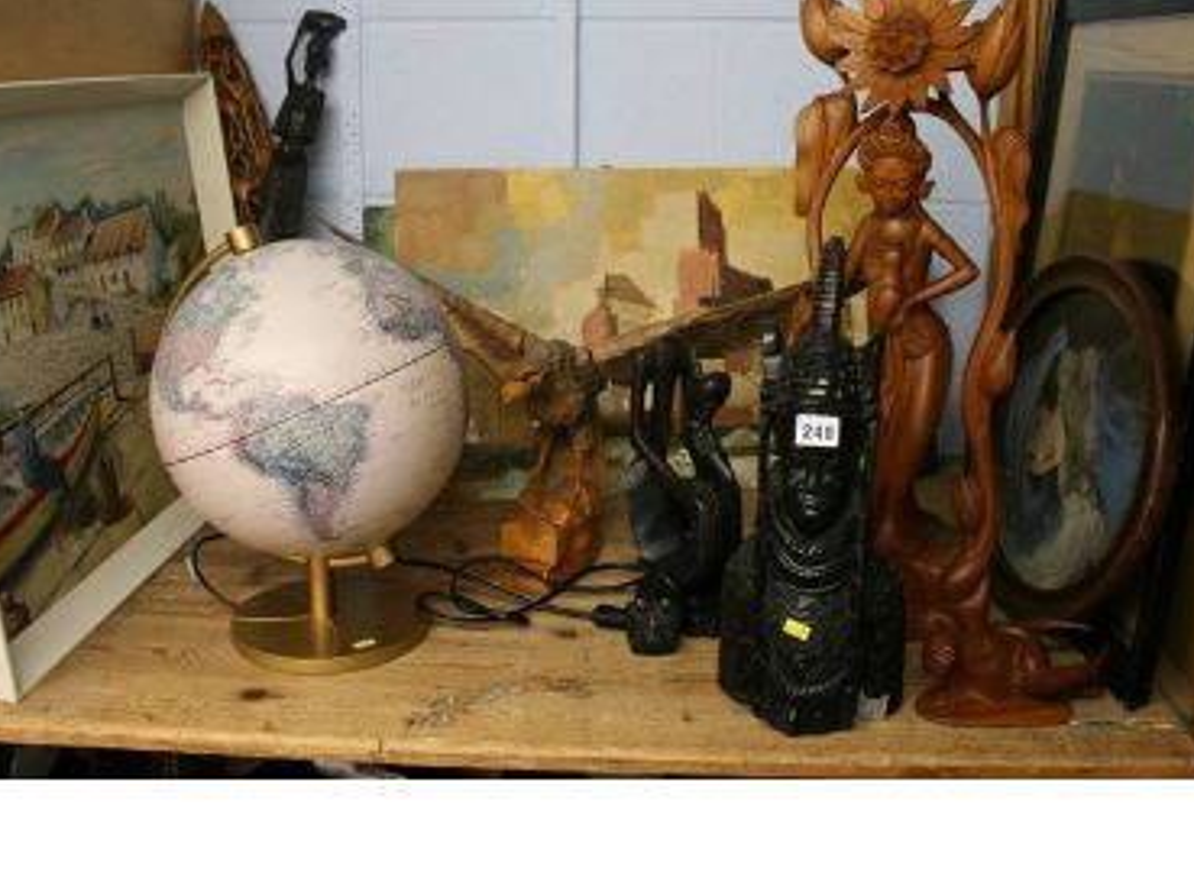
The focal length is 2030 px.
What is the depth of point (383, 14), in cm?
240.4
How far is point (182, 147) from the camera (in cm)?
225.6
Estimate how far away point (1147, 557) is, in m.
1.852
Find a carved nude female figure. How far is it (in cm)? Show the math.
Pixel: (904, 315)
Edge pixels: (901, 114), (907, 551)
Apparent size = √((907 − 901)² + (551 − 114)²) = 437 px
Physical size ≈ 41.0 cm
Depth = focal length × physical size / apparent size = 2030 × 41.0 / 437 = 190.5 cm
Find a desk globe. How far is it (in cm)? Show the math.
Pixel: (312, 435)
Edge pixels: (286, 240), (341, 671)
Apparent size = √((341 − 286)² + (671 − 240)²) = 434 px
Physical size ≈ 39.4 cm
Depth = focal length × physical size / apparent size = 2030 × 39.4 / 434 = 184.3 cm
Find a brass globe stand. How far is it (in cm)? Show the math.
Pixel: (331, 619)
Edge pixels: (231, 638), (412, 603)
Apparent size = √((412 − 231)² + (638 − 603)²) = 184 px
Physical size ≈ 17.8 cm
Depth = focal length × physical size / apparent size = 2030 × 17.8 / 184 = 196.4 cm
